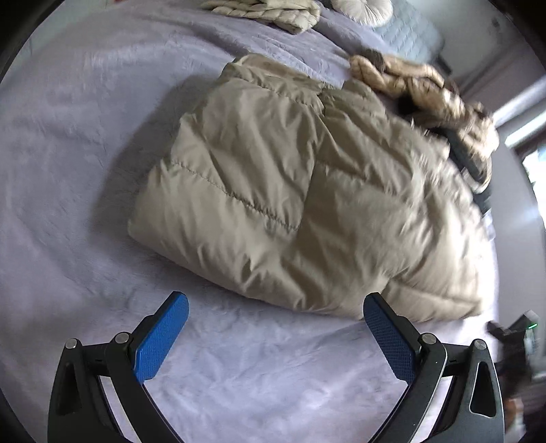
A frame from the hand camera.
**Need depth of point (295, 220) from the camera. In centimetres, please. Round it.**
14 centimetres

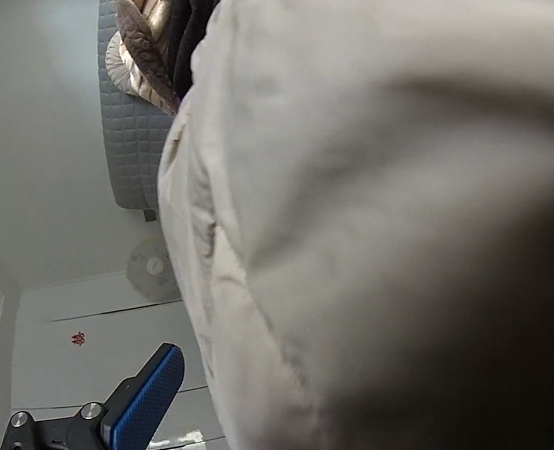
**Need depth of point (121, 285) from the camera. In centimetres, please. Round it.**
222 centimetres

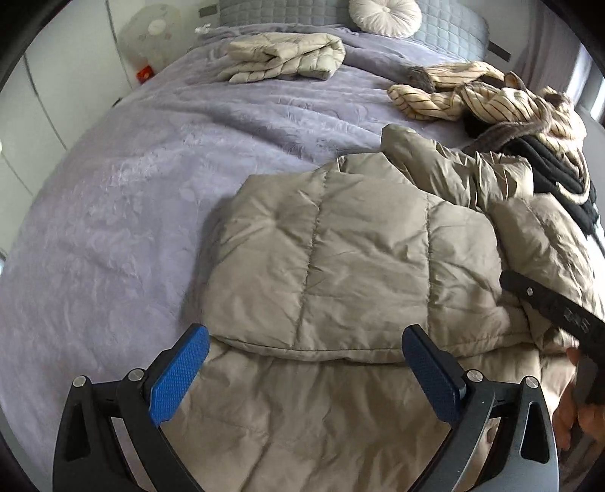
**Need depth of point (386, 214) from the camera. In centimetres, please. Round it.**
19 centimetres

